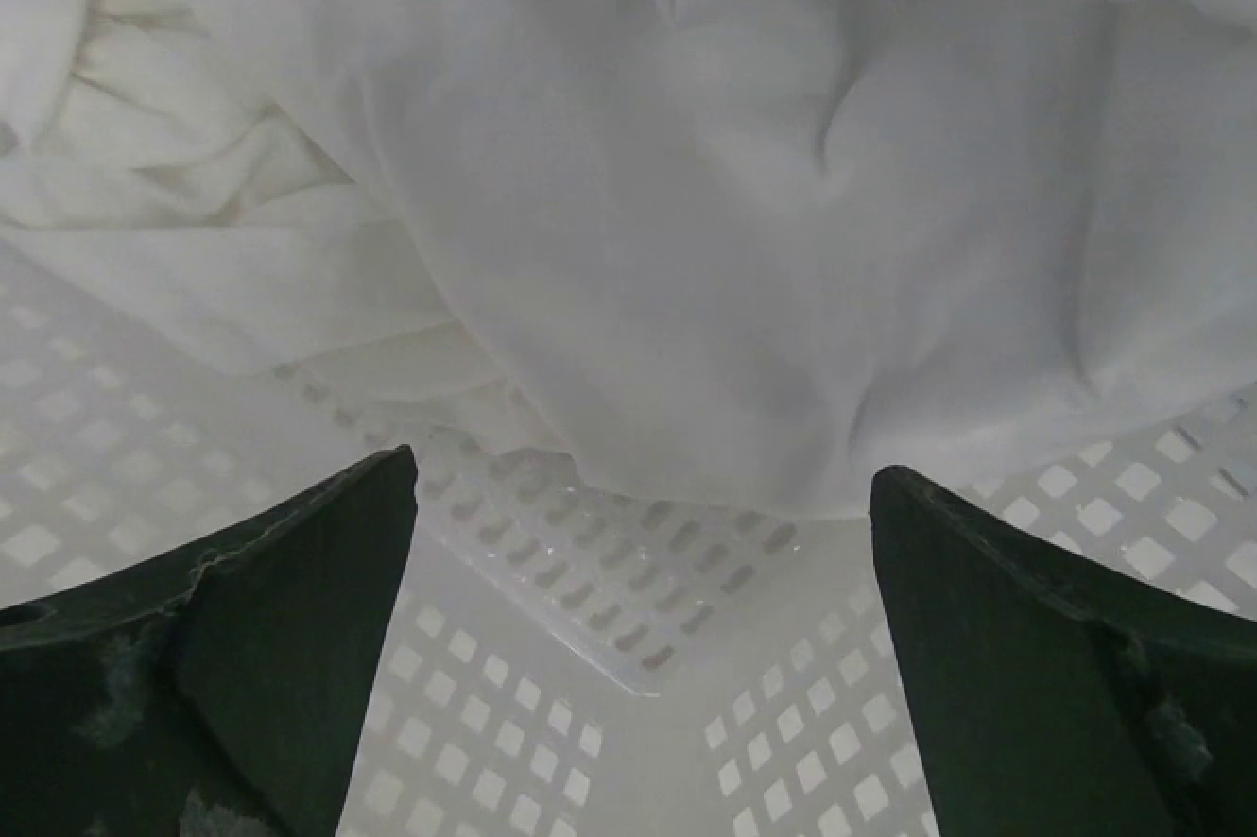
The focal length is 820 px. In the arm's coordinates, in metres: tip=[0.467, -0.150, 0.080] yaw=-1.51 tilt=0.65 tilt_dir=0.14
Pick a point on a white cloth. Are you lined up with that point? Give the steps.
White cloth: at (870, 199)
Where the gripper would land if lowered straight down: (646, 443)
Offset right in the image ≈ 0.039 m
Offset up in the image ≈ 0.050 m
Image right, in the arm's axes = (cos(yaw), sin(yaw)) = (cos(-1.51), sin(-1.51)) = (0.061, -0.998)
Image up, in the arm's axes = (-sin(yaw), cos(yaw)) = (0.998, 0.061)
Move = offset right × image right + offset up × image up = 0.039 × (0.061, -0.998) + 0.050 × (0.998, 0.061) = (0.052, -0.036) m
Goal = tip + move = (0.467, -0.150) + (0.052, -0.036) = (0.519, -0.186) m
Distance to move = √(0.052² + (-0.036)²) = 0.063 m
Lined up (within 0.02 m)? 0.063 ≥ 0.02, so no
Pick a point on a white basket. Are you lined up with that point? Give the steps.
White basket: at (636, 677)
Where the gripper would land if lowered straight down: (646, 443)
Offset right in the image ≈ -0.004 m
Offset up in the image ≈ -0.068 m
Image right, in the arm's axes = (cos(yaw), sin(yaw)) = (cos(-1.51), sin(-1.51)) = (0.061, -0.998)
Image up, in the arm's axes = (-sin(yaw), cos(yaw)) = (0.998, 0.061)
Move = offset right × image right + offset up × image up = -0.004 × (0.061, -0.998) + (-0.068) × (0.998, 0.061) = (-0.068, 0.000) m
Goal = tip + move = (0.467, -0.150) + (-0.068, 0.000) = (0.399, -0.150) m
Distance to move = √((-0.068)² + 0.000²) = 0.068 m
Lined up (within 0.02 m)? 0.068 ≥ 0.02, so no
